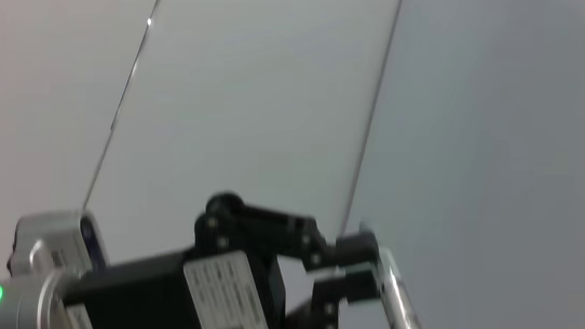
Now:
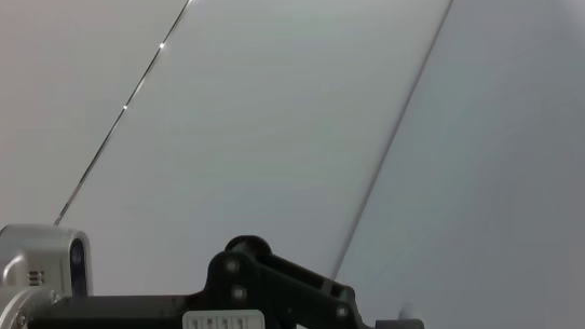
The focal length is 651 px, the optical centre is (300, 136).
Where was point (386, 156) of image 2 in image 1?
[379, 93]
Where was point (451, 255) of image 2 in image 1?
[452, 175]
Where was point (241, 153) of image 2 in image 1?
[241, 114]
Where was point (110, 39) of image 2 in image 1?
[98, 27]
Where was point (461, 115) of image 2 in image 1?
[443, 42]
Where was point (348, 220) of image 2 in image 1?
[352, 159]
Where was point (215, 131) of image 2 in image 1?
[213, 97]
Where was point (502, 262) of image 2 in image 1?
[499, 174]
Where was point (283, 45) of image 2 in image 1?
[263, 3]
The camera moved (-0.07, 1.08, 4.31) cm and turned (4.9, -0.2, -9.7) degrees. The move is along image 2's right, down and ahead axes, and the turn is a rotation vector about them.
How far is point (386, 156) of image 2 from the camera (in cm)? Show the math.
In image 1: (379, 93)
Lens distortion: small
With the camera's turn undone = (379, 93) rotated by (-4.9, 0.2, 9.7) degrees = (383, 163)
Disparity in y = 163 - 156 = 7 px, too small to triangulate
Depth by eye ~ 96.1 cm
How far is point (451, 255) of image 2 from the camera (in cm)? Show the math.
In image 1: (452, 175)
Lens distortion: small
With the camera's turn undone = (452, 175) rotated by (-4.9, 0.2, 9.7) degrees = (442, 257)
Disparity in x = 442 - 451 = -9 px, too small to triangulate
Depth by eye ~ 76.5 cm
